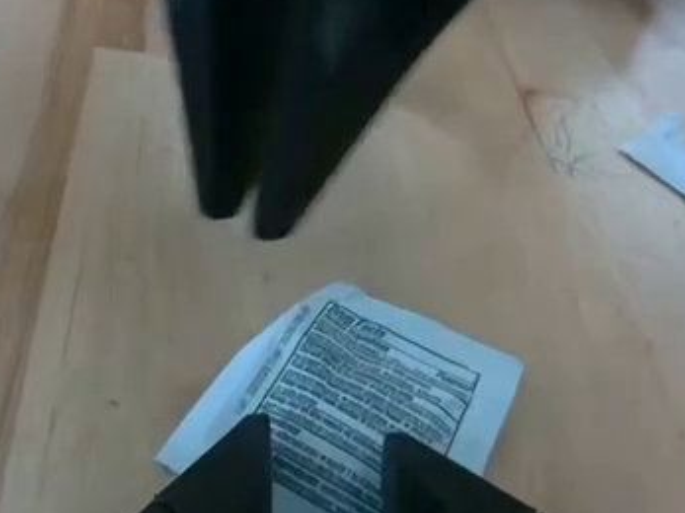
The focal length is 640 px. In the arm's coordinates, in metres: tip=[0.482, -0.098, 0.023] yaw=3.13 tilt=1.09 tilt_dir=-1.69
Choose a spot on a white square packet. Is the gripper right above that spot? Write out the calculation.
White square packet: at (391, 381)
Going straight down, the gripper lands at: (324, 463)
Gap right in the image ≈ 0.013 m
Gap up in the image ≈ 0.018 m
Image right, in the arm's axes = (cos(yaw), sin(yaw)) = (cos(3.13), sin(3.13)) = (-1.000, 0.012)
Image up, in the arm's axes = (-sin(yaw), cos(yaw)) = (-0.012, -1.000)
Move = gap right × image right + gap up × image up = 0.013 × (-1.000, 0.012) + 0.018 × (-0.012, -1.000) = (-0.013, -0.018) m
New position = tip + move = (0.482, -0.098) + (-0.013, -0.018) = (0.469, -0.116) m
Length of the move = √((-0.013)² + (-0.018)²) = 0.022 m
Lined up (within 0.02 m)? 0.022 ≥ 0.02, so no
